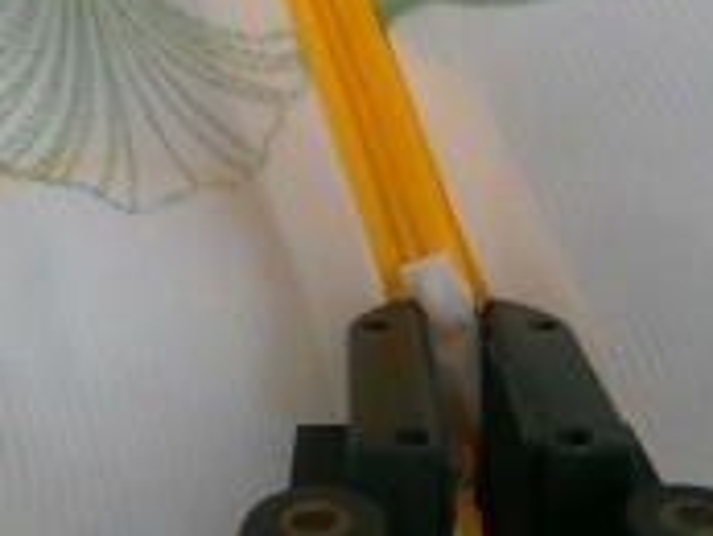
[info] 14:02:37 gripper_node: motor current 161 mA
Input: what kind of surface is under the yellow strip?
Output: pale fabric with a green leafy pattern
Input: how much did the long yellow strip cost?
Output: can't tell from the photo
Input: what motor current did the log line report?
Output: the log reported a motor current of 161 mA.
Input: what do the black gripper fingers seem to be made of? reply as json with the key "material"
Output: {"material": "plastic"}
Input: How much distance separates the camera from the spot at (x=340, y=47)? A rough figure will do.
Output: 10 centimeters
